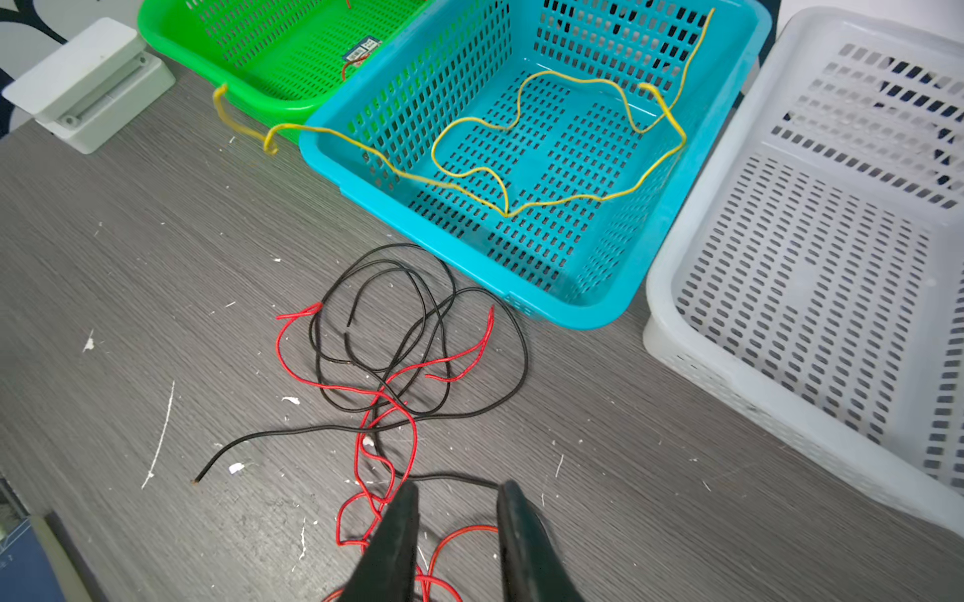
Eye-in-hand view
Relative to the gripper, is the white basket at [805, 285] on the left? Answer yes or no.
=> No.
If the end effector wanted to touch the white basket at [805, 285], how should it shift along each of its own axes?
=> 30.3 cm right, then 3.3 cm down, then 21.7 cm forward.
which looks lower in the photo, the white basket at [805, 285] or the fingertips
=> The fingertips.
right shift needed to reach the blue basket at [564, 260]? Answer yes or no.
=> Yes.
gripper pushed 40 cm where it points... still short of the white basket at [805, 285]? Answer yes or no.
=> No.
